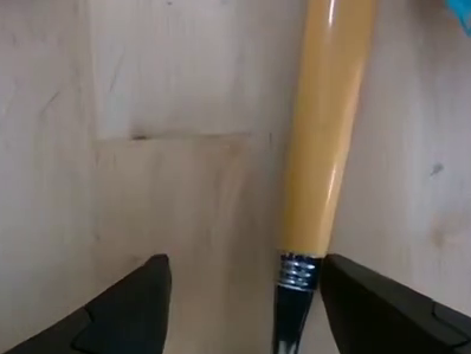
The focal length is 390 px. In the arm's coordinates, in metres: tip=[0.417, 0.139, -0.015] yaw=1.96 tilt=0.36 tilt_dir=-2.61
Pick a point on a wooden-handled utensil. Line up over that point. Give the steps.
Wooden-handled utensil: at (322, 154)
Where the gripper would land: (255, 275)
Error right in the picture ~ 0.015 m
Error up in the picture ~ 0.032 m
Picture right, in the arm's axes = (cos(yaw), sin(yaw)) = (cos(1.96), sin(1.96)) = (-0.379, 0.925)
Picture up, in the arm's axes = (-sin(yaw), cos(yaw)) = (-0.925, -0.379)
Move = error right * picture right + error up * picture up = 0.015 * (-0.379, 0.925) + 0.032 * (-0.925, -0.379) = (-0.035, 0.002) m
New position = tip + move = (0.417, 0.139) + (-0.035, 0.002) = (0.382, 0.141) m
Length of the move = sqrt((-0.035)**2 + 0.002**2) = 0.035 m
Lined up before the move (within 0.02 m)? 0.035 >= 0.02, so no
